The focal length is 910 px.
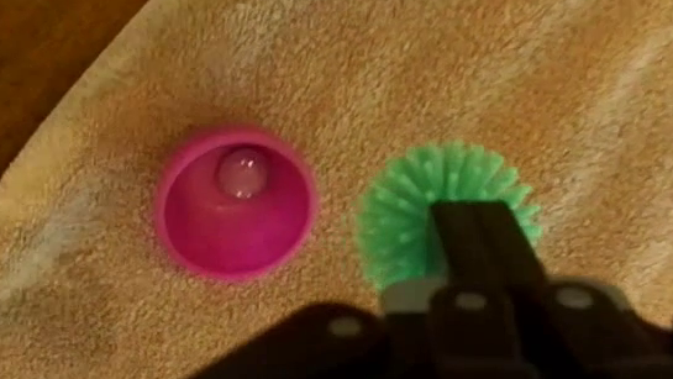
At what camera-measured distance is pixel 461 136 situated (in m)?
0.37

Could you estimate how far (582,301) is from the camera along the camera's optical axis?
0.13 metres

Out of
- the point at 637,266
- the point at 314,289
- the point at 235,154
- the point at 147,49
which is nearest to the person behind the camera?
the point at 147,49

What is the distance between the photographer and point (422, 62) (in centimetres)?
35.2

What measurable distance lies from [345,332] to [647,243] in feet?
1.07

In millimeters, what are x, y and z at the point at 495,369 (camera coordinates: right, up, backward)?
(18, -20, -105)

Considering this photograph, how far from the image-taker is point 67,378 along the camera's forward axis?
1.256 feet

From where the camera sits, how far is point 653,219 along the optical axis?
1.336 feet

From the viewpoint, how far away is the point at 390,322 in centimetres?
13.2

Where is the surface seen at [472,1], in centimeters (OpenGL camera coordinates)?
(5.2, 7.2, -34.5)

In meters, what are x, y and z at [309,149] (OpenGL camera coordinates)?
(-0.011, 0.016, -0.358)

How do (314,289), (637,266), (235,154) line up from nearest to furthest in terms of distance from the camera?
(235,154) → (314,289) → (637,266)

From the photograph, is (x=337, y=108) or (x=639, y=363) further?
(x=337, y=108)

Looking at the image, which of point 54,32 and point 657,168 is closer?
point 54,32

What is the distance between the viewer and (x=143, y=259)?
36.5 centimetres

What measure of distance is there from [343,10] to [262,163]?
2.56 inches

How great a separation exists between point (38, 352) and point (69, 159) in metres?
0.10

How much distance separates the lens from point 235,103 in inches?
13.51

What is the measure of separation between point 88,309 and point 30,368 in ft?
0.12

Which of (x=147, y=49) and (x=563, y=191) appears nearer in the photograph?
(x=147, y=49)

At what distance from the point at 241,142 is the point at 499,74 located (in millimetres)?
109

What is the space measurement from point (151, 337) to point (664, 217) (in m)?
0.23

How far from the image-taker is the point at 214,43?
1.056 ft
